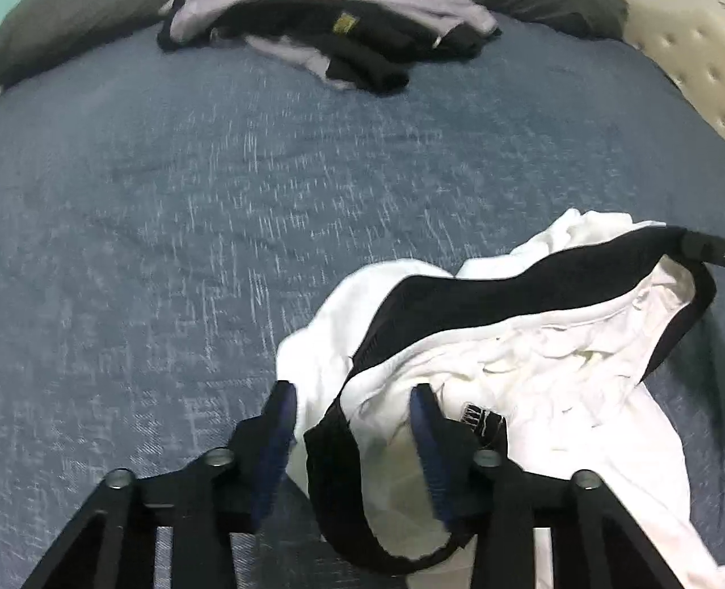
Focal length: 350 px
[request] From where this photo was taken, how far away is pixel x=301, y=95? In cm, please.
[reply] The camera is 31cm from pixel x=301, y=95.
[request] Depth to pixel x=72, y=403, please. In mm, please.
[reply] I'd estimate 144mm.
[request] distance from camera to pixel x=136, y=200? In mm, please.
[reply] Around 225mm.
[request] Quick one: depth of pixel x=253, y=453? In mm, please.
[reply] Maybe 76mm.
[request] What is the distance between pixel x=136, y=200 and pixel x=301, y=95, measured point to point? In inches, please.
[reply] 8in
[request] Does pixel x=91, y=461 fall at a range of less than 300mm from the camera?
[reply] Yep
